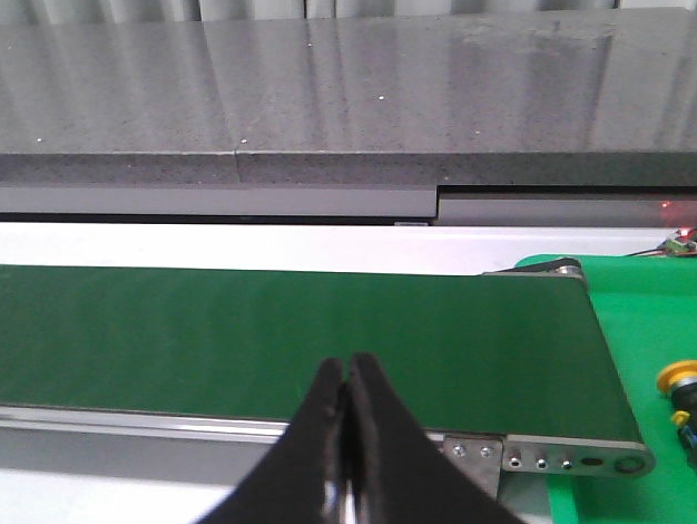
Work out how far the spot at pixel (592, 312) is from the camera's viewpoint. About 0.388 m.
What's the camera depth reading for the spot at pixel (172, 270)? About 0.460 m.
distance camera the spot at pixel (120, 141) Approximately 0.621 m.
How much deeper does the spot at pixel (381, 142) sit in the image than the spot at pixel (492, 313)? That's about 0.183 m.
Depth estimate for the spot at pixel (491, 455), please. 0.319 m or so.
Camera-to-spot at pixel (266, 225) range? About 0.630 m from the camera.
